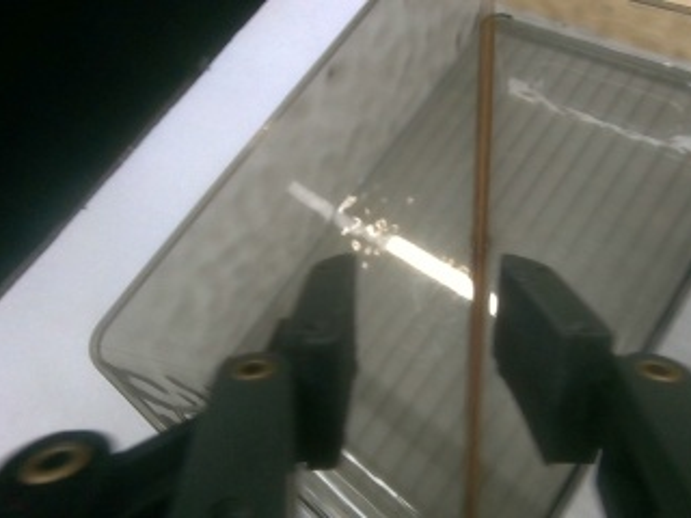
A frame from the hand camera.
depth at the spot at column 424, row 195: 236 mm.
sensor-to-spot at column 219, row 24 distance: 360 mm.
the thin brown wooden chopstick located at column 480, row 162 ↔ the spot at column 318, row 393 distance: 188 mm.
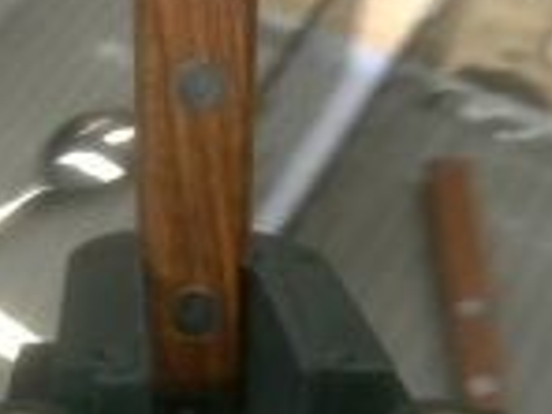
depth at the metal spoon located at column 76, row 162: 320 mm.
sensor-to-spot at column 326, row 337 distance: 74 mm.
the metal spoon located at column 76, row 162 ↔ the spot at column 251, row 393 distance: 252 mm.
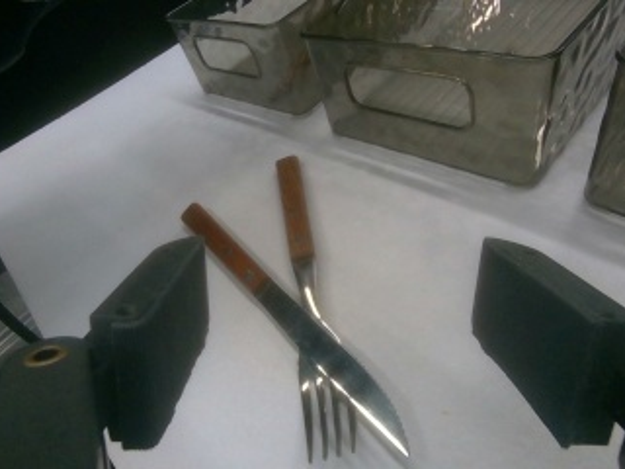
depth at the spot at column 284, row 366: 201 mm.
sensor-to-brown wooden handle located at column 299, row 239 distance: 236 mm.
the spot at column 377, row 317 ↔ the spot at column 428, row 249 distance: 48 mm.
